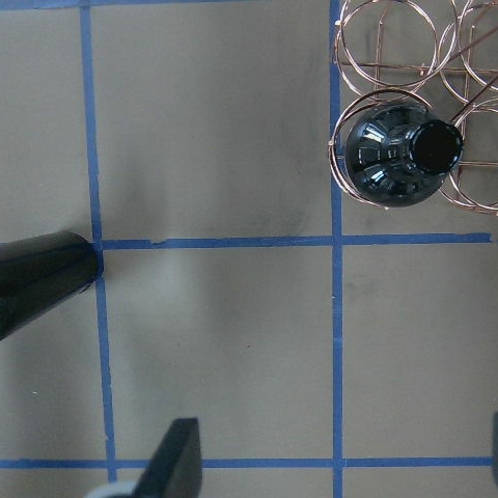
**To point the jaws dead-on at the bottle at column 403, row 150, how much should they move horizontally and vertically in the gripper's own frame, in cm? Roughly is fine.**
Right by 4 cm; up by 10 cm.

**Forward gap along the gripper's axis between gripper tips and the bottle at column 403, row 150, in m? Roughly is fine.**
0.09 m.

